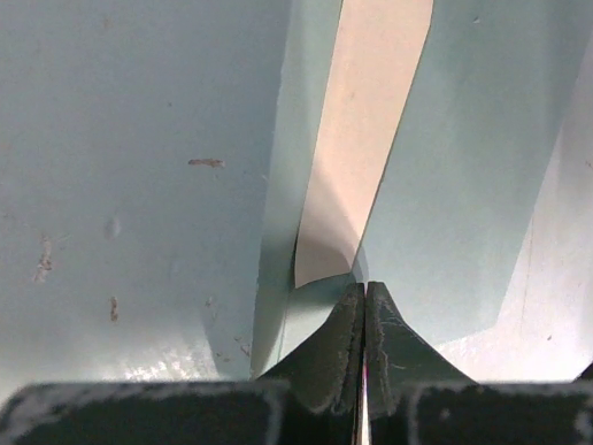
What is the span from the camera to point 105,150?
0.101 m

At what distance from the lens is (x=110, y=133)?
0.330 ft

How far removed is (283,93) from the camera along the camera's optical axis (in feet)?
0.380

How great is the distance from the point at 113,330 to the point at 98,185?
1.33 inches

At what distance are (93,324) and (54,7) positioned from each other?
6.3 cm

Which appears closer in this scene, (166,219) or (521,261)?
(166,219)

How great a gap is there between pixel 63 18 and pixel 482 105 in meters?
0.117

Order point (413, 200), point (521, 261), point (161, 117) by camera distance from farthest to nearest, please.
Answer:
1. point (521, 261)
2. point (413, 200)
3. point (161, 117)

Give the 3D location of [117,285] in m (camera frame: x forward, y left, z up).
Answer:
(0.113, 0.038, -0.014)

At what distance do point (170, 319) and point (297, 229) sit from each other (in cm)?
3.8

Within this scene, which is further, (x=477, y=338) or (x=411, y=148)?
(x=477, y=338)

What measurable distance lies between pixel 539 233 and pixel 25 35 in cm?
19.4

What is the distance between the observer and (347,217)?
14.1 centimetres

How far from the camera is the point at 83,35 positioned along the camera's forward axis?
0.302 feet

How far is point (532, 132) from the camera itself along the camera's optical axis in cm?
17.5

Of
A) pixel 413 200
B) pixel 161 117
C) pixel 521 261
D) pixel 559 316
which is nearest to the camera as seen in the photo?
pixel 161 117

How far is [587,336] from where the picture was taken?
0.287 m

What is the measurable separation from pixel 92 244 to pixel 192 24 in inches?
1.89

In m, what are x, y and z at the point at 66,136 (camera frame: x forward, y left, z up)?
(0.097, 0.041, 0.016)

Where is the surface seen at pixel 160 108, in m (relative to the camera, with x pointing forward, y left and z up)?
(0.103, 0.026, 0.022)

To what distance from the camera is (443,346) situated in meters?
0.195

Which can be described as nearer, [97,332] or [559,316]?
[97,332]

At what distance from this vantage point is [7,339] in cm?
10.5
